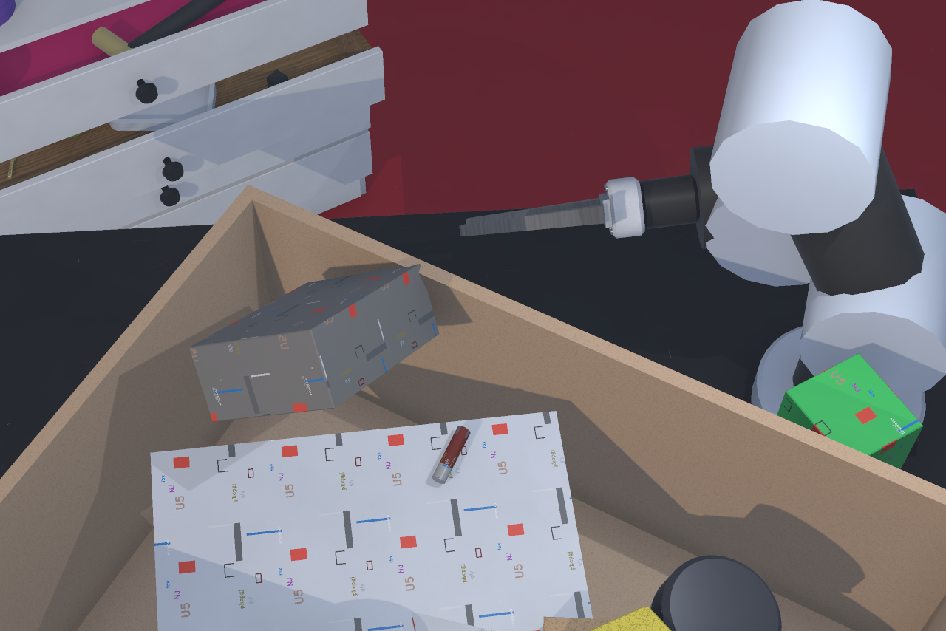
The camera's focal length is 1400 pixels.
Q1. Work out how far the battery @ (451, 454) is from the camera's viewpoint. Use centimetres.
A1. roughly 101 centimeters

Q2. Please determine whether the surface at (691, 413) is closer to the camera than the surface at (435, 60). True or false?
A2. true

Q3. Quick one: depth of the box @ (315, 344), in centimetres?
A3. roughly 91 centimeters

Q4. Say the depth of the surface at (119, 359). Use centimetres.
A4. roughly 98 centimeters

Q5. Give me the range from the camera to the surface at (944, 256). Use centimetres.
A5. roughly 106 centimeters

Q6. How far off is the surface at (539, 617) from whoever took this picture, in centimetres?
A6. roughly 97 centimeters

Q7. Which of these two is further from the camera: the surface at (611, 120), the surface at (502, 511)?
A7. the surface at (611, 120)

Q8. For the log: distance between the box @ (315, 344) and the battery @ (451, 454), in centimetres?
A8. roughly 16 centimeters

